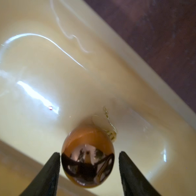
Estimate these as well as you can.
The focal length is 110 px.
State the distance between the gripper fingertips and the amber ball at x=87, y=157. Approx. 0.6 inches.
